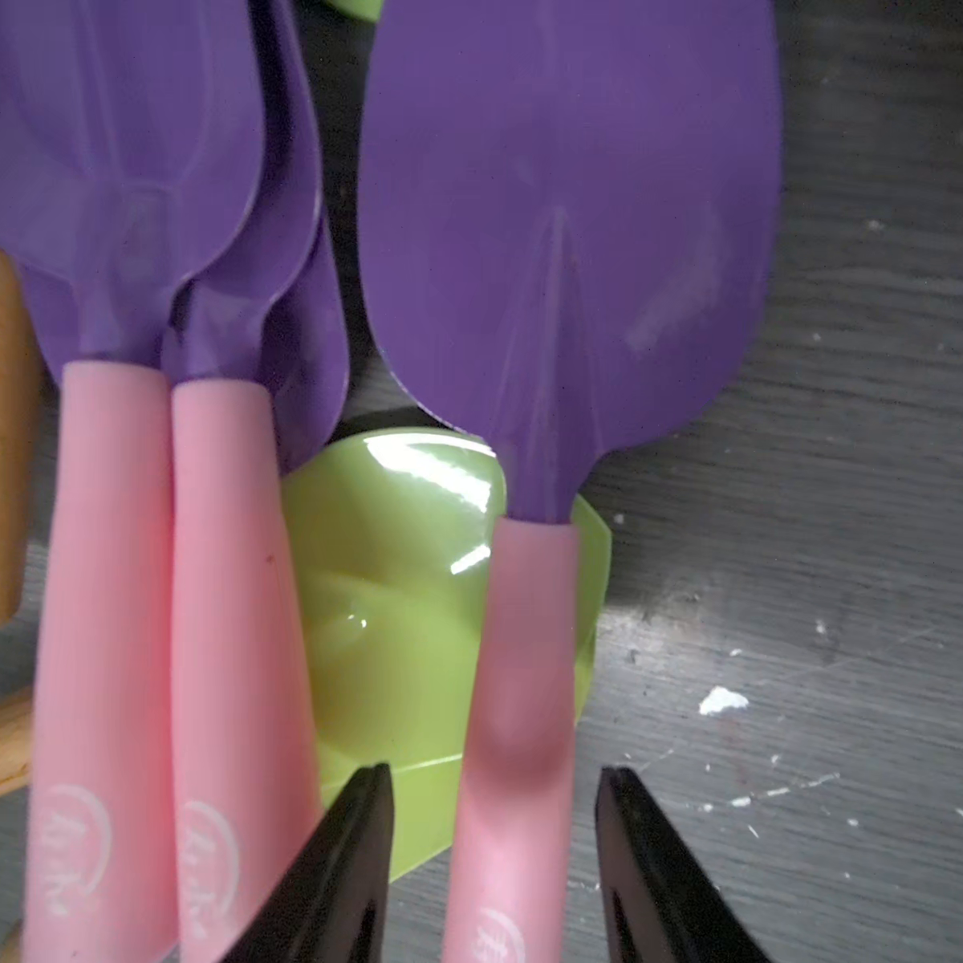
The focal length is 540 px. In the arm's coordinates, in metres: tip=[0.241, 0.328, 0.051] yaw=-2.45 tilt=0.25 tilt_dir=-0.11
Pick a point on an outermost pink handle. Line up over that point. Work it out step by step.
Outermost pink handle: at (518, 753)
Going straight down, the gripper lands at: (509, 793)
Gap right in the image ≈ 0.002 m
Gap up in the image ≈ 0.009 m
Image right, in the arm's axes = (cos(yaw), sin(yaw)) = (cos(-2.45), sin(-2.45)) = (-0.770, -0.638)
Image up, in the arm's axes = (-sin(yaw), cos(yaw)) = (0.638, -0.770)
Move = gap right × image right + gap up × image up = 0.002 × (-0.770, -0.638) + 0.009 × (0.638, -0.770) = (0.004, -0.008) m
New position = tip + move = (0.241, 0.328) + (0.004, -0.008) = (0.245, 0.320) m
Distance to move = √(0.004² + (-0.008)²) = 0.009 m
Already lined up (within 0.02 m)? 0.009 < 0.02, so yes
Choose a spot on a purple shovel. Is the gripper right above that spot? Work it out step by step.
Purple shovel: at (566, 215)
Going straight down, the gripper lands at: (509, 793)
Gap right in the image ≈ 0.005 m
Gap up in the image ≈ 0.091 m
Image right, in the arm's axes = (cos(yaw), sin(yaw)) = (cos(-2.45), sin(-2.45)) = (-0.770, -0.638)
Image up, in the arm's axes = (-sin(yaw), cos(yaw)) = (0.638, -0.770)
Move = gap right × image right + gap up × image up = 0.005 × (-0.770, -0.638) + 0.091 × (0.638, -0.770) = (0.054, -0.073) m
New position = tip + move = (0.241, 0.328) + (0.054, -0.073) = (0.295, 0.255) m
Distance to move = √(0.054² + (-0.073)²) = 0.091 m
Lined up (within 0.02 m)? 0.091 ≥ 0.02, so no
